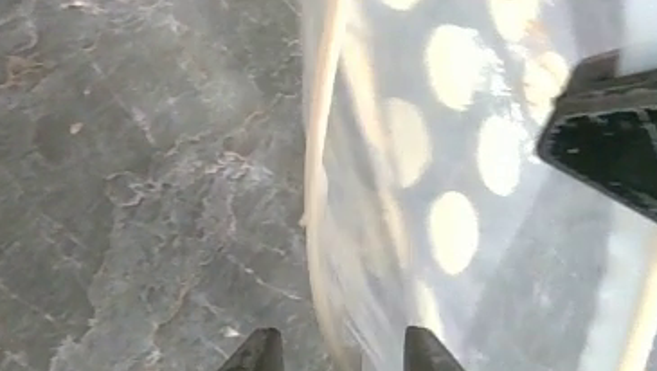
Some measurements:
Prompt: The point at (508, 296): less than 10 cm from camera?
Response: no

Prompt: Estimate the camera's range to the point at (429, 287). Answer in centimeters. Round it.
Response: 28

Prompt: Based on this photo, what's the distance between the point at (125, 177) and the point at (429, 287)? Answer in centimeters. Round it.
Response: 11

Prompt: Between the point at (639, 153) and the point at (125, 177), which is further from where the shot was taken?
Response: point at (125, 177)

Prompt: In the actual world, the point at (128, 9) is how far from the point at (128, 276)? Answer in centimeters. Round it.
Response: 8

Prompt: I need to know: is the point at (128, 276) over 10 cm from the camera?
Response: yes

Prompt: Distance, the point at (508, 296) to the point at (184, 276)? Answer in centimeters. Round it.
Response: 13

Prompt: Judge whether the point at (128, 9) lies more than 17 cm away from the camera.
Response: yes

